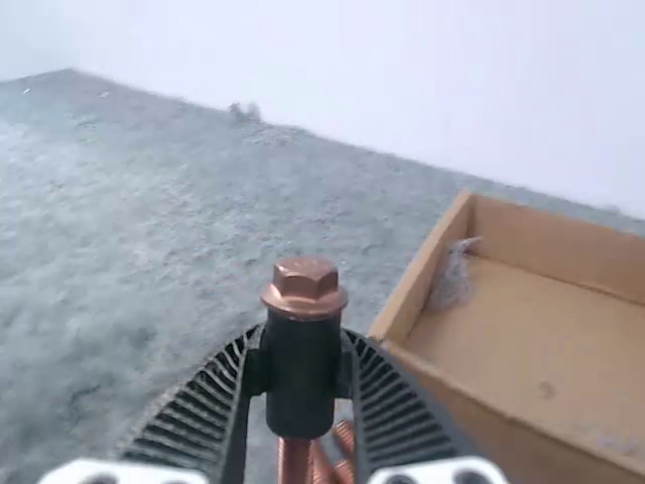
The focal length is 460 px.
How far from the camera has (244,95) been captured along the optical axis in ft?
1.835

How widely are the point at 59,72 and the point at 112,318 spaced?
62.0cm

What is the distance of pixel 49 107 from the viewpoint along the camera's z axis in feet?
1.911

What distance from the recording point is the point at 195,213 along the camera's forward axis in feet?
1.228

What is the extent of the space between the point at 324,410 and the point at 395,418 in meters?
0.037

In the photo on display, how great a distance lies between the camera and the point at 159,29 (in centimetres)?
57.9

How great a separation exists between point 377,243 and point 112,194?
0.756 ft

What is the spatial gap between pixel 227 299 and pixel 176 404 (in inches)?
7.99

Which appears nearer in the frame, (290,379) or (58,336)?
(290,379)

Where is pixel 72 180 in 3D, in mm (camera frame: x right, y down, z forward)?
(-221, -52, 411)

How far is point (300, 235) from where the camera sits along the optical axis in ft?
1.176

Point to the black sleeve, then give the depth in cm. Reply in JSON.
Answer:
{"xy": [299, 377], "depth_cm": 11.6}

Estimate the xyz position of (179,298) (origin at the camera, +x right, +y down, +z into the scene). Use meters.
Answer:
(-0.088, 0.038, 0.291)

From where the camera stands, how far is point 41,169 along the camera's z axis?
1.398 ft

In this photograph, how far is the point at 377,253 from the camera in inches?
13.58

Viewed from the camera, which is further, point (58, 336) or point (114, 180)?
point (114, 180)

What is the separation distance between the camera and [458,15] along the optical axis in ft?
1.322

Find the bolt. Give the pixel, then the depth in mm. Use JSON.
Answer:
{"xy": [305, 284], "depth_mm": 110}

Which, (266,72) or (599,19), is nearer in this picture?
(599,19)
